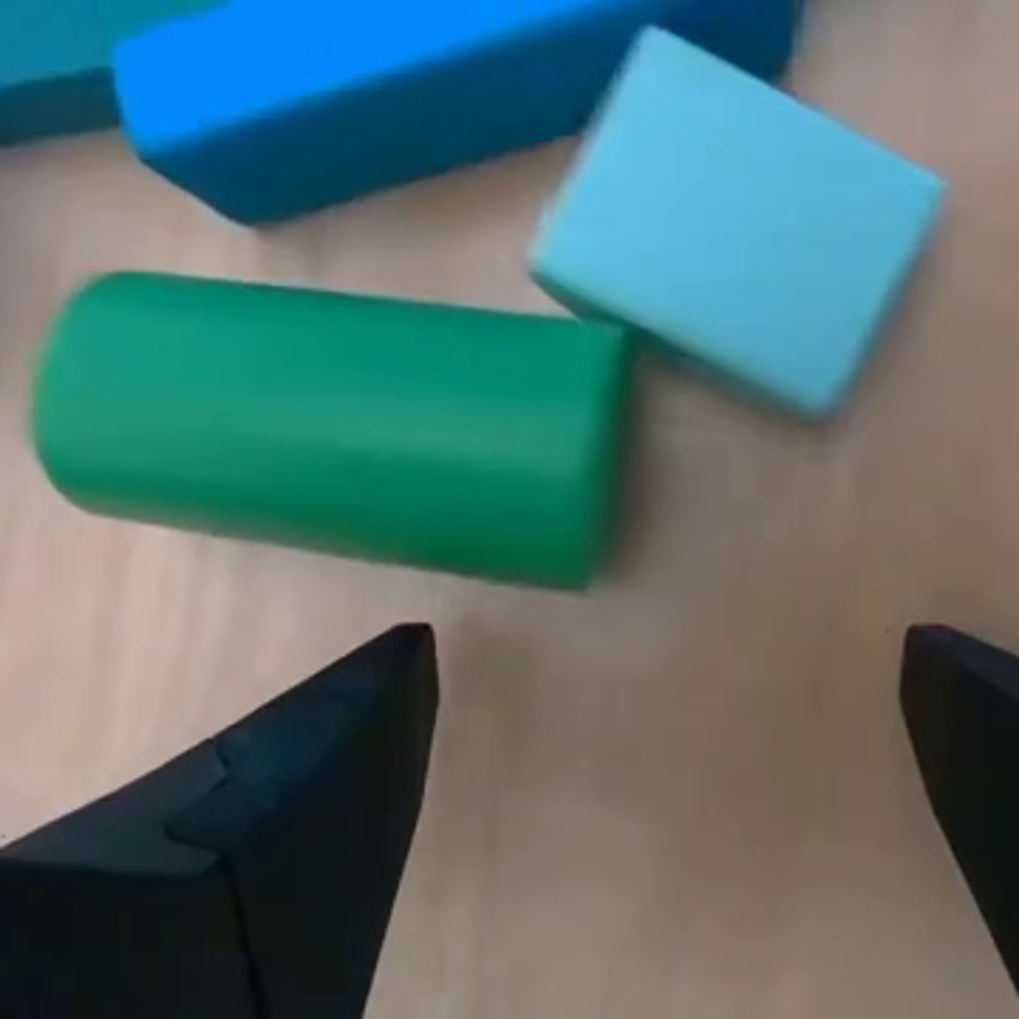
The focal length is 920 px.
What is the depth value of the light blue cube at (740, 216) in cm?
approximately 9.7 cm

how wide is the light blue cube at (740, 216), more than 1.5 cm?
yes

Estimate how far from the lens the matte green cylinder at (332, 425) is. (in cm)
approximately 9.3 cm

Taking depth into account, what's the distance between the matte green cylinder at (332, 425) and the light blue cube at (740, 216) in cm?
approximately 4.8 cm

